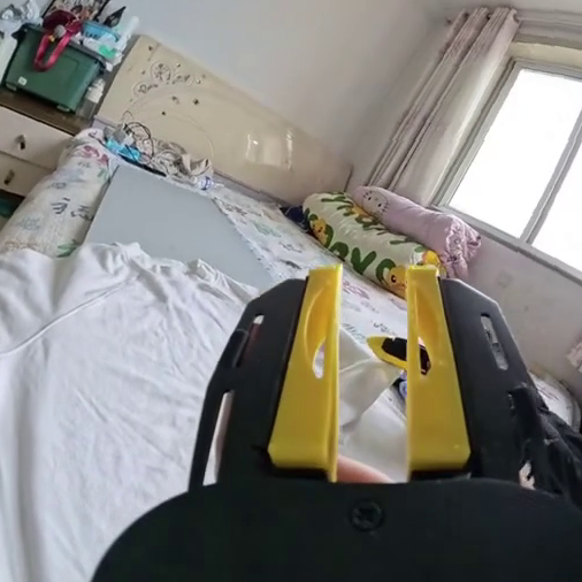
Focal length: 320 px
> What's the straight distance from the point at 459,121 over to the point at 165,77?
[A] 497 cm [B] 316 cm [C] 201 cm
B
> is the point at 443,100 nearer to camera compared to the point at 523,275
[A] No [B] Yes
A
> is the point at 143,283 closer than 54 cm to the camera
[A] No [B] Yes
A
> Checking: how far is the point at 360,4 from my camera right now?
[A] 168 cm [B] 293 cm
B
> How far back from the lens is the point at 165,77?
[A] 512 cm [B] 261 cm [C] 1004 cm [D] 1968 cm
B
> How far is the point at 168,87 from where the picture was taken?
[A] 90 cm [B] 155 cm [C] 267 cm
C
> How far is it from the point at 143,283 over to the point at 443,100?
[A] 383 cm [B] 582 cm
A
